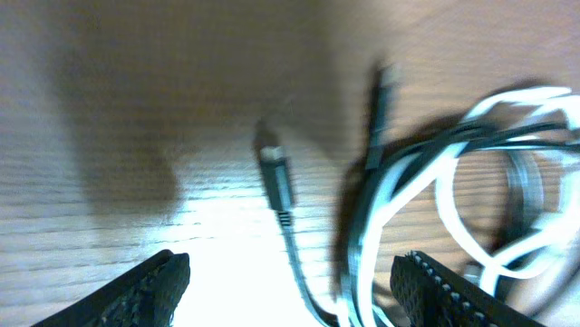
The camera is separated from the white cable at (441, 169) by 5.1 inches.
